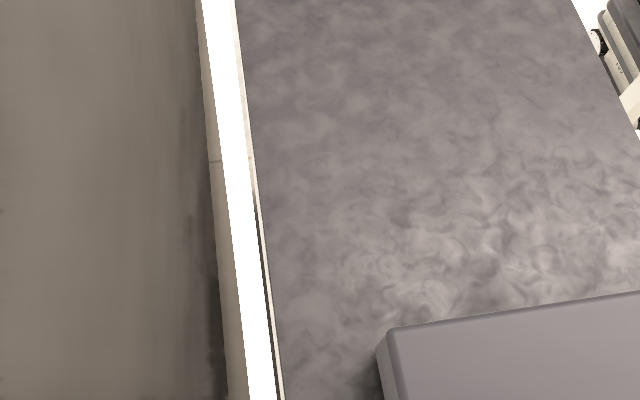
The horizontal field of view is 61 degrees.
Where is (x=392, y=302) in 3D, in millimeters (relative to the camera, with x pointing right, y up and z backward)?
(97, -137, -732)

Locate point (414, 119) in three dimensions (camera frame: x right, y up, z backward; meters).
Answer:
(0.149, 0.127, -0.866)

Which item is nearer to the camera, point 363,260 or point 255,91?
point 363,260

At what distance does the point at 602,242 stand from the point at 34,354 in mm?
751

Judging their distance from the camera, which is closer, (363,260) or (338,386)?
(338,386)

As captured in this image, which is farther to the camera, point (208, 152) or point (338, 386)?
point (208, 152)

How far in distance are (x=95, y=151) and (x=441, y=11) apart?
2.376 feet

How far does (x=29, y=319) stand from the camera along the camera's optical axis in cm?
28.2

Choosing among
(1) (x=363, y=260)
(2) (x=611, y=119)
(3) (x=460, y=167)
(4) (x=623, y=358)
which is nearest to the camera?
(4) (x=623, y=358)

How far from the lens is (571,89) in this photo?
910 mm

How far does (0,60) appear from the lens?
0.285 metres

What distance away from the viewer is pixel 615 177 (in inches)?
33.04

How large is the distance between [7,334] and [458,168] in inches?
26.95

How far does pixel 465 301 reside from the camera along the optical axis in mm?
739

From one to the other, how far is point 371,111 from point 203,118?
0.943m

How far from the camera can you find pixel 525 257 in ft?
2.533

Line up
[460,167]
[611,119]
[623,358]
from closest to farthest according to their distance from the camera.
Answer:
1. [623,358]
2. [460,167]
3. [611,119]

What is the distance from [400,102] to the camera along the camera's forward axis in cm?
87.9

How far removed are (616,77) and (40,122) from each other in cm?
187.1

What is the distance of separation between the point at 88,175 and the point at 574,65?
2.713ft

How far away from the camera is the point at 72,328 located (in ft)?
1.125

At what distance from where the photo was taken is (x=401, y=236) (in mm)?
776

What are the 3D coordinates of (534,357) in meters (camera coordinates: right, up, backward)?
(0.239, -0.175, -0.611)
